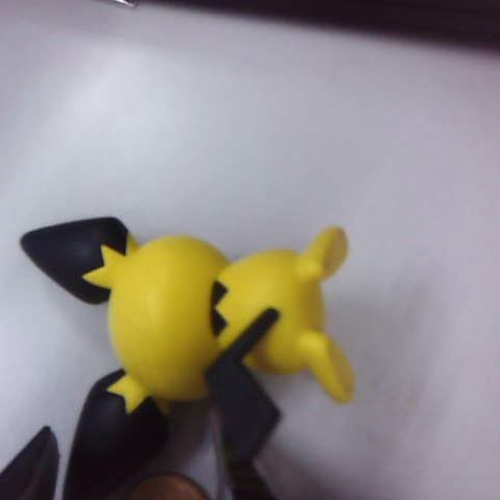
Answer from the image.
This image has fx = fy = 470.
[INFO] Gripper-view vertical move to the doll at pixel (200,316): up
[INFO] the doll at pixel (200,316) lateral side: right
